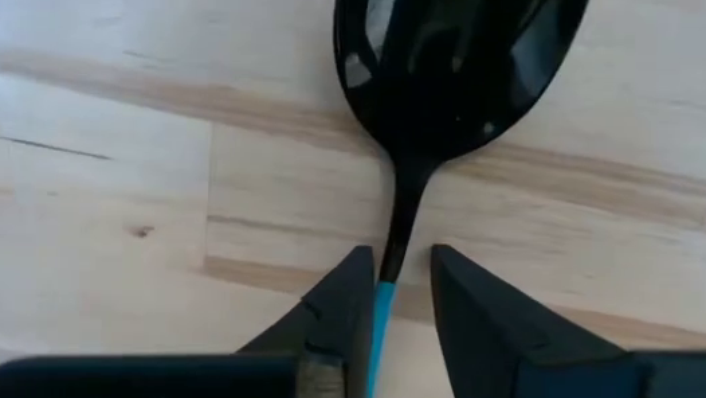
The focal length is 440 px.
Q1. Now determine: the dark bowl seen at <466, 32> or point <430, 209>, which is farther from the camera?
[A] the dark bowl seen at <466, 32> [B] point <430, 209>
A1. [B] point <430, 209>

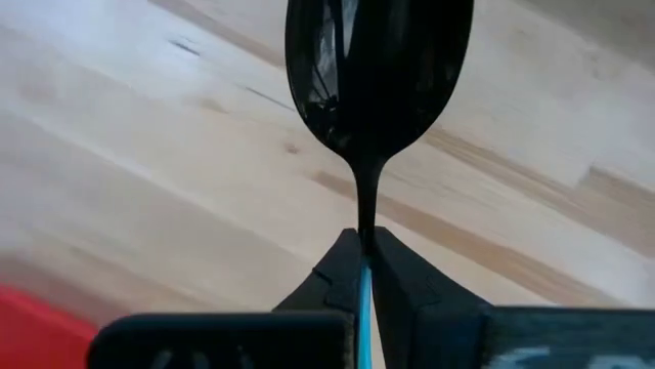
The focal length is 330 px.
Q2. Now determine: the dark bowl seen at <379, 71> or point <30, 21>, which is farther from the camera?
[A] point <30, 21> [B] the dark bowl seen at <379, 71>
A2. [A] point <30, 21>

